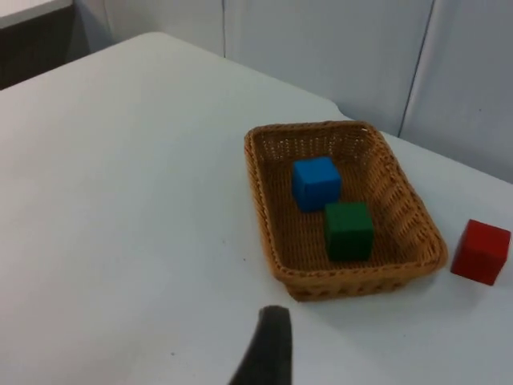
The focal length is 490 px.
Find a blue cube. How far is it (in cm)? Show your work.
Pixel: (316, 176)
Opposite edges: (312, 159), (320, 209)
Size in the image = √((320 - 312)² + (209 - 159)²) = 51 px
Physical size ≈ 6.8 cm
Depth = focal length · physical size / size in the image = 490 · 6.8 / 51 = 65.3 cm
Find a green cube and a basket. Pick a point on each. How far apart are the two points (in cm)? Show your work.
Green cube: pixel (348, 220), depth ≈ 55.9 cm
Basket: pixel (410, 249), depth ≈ 57.1 cm
Offset across the image ≈ 8.1 cm
Depth offset = 57.1 - 55.9 = 1.2 cm
Straight-line distance = √(offset across the image² + depth offset²) = √(8.1² + 1.2²) = 8.2 cm
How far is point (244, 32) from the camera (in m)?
0.93
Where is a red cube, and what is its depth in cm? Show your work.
Pixel: (482, 253)
Opposite edges: (473, 279), (491, 226)
Size in the image = √((491 - 473)² + (279 - 226)²) = 56 px
Physical size ≈ 6.5 cm
Depth = focal length · physical size / size in the image = 490 · 6.5 / 56 = 56.9 cm
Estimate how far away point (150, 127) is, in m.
0.81
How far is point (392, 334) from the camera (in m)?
0.52
